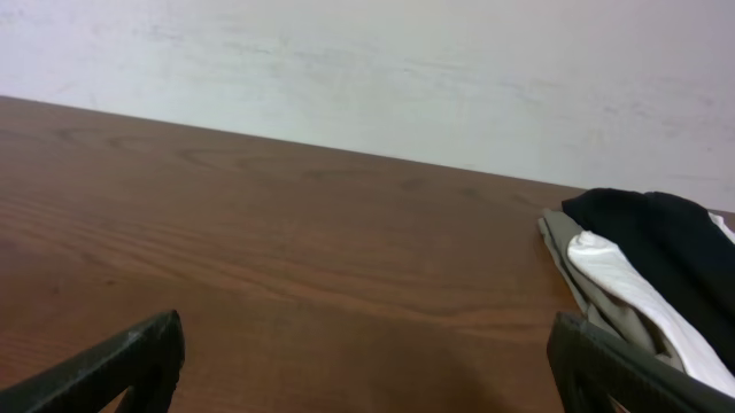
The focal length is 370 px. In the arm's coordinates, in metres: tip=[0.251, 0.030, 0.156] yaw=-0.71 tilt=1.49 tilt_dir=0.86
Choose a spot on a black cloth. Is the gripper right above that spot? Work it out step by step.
Black cloth: at (678, 248)
Spot straight below the gripper: below the image
Error right in the image: about 0.325 m
Error up in the image: about 0.241 m
Image right, in the arm's axes = (cos(yaw), sin(yaw)) = (cos(-0.71), sin(-0.71)) = (0.758, -0.652)
Image up, in the arm's axes = (-sin(yaw), cos(yaw)) = (0.652, 0.758)
Move = error right * image right + error up * image up = 0.325 * (0.758, -0.652) + 0.241 * (0.652, 0.758) = (0.403, -0.029) m
Target = tip + move = (0.251, 0.030) + (0.403, -0.029) = (0.654, 0.001) m
Distance to move = sqrt(0.403^2 + (-0.029)^2) = 0.404 m
Lined up (within 0.02 m)? 0.404 >= 0.02, so no
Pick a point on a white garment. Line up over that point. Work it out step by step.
White garment: at (598, 258)
Spot straight below the gripper: below the image
Error right in the image: about 0.246 m
Error up in the image: about 0.237 m
Image right, in the arm's axes = (cos(yaw), sin(yaw)) = (cos(-0.71), sin(-0.71)) = (0.758, -0.652)
Image up, in the arm's axes = (-sin(yaw), cos(yaw)) = (0.652, 0.758)
Move = error right * image right + error up * image up = 0.246 * (0.758, -0.652) + 0.237 * (0.652, 0.758) = (0.341, 0.019) m
Target = tip + move = (0.251, 0.030) + (0.341, 0.019) = (0.592, 0.049) m
Distance to move = sqrt(0.341^2 + 0.019^2) = 0.342 m
Lined up already (within 0.02 m)? 0.342 >= 0.02, so no
